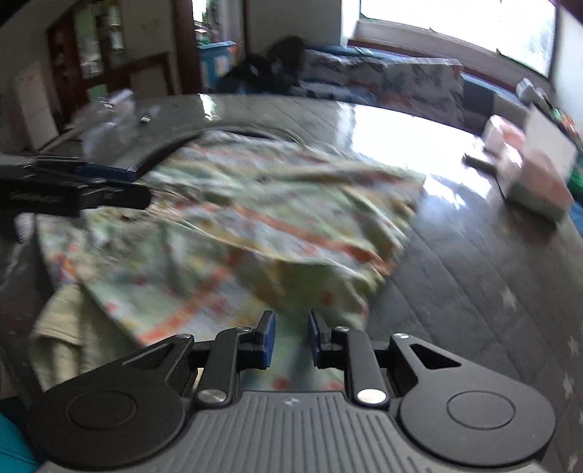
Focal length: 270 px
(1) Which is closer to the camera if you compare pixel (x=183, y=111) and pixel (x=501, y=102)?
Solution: Pixel (x=183, y=111).
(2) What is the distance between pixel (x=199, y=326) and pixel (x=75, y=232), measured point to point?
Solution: 0.208 m.
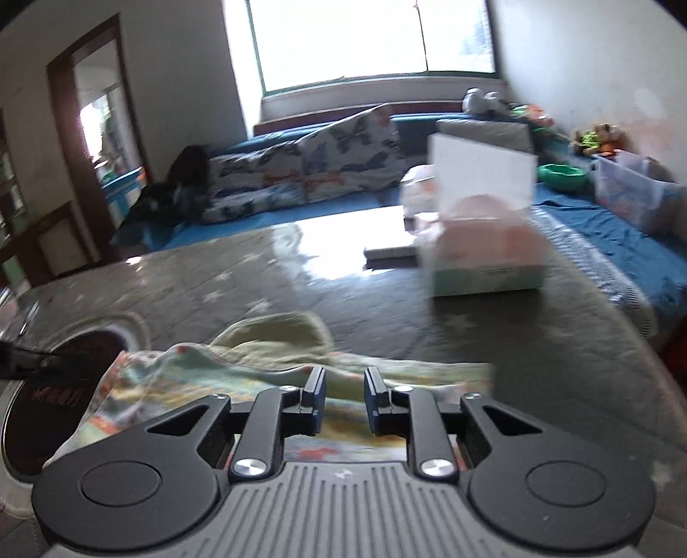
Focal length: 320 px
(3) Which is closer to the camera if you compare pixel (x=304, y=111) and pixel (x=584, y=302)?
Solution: Pixel (x=584, y=302).
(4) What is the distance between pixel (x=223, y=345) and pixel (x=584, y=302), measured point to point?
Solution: 0.326 m.
